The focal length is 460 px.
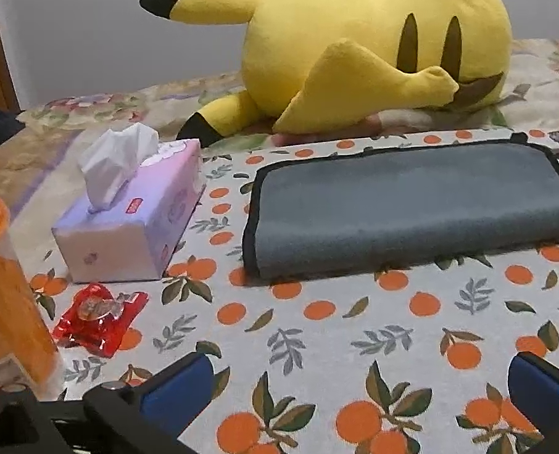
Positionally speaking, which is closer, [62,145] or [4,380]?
[4,380]

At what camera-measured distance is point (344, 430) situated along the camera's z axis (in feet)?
0.715

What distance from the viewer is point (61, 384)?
0.271m

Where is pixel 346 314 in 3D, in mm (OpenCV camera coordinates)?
(42, 56, 290)

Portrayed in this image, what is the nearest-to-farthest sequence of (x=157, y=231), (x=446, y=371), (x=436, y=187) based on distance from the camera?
(x=446, y=371), (x=157, y=231), (x=436, y=187)

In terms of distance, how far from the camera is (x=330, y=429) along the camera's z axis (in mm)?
221

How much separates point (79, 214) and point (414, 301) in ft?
0.869

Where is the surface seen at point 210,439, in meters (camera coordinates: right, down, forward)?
(-0.041, 0.112, 0.226)

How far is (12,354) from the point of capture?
23.5 cm

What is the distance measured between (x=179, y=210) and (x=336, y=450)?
0.253 meters

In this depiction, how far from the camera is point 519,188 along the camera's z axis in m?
0.364

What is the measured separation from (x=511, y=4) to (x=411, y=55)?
1.262m

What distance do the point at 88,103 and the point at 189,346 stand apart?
2.432ft

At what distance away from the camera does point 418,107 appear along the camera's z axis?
60.5 cm

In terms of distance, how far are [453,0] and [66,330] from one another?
1.877 ft

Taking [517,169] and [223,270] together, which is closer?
[223,270]

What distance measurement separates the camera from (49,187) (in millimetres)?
578

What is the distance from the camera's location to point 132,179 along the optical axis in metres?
0.378

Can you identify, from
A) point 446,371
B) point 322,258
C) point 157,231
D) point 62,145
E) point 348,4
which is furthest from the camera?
point 62,145

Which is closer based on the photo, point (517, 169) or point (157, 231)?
point (157, 231)

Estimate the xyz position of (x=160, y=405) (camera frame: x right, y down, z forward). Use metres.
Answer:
(-0.033, 0.046, 0.112)

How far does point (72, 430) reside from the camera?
90 mm

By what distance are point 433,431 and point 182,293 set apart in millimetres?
204
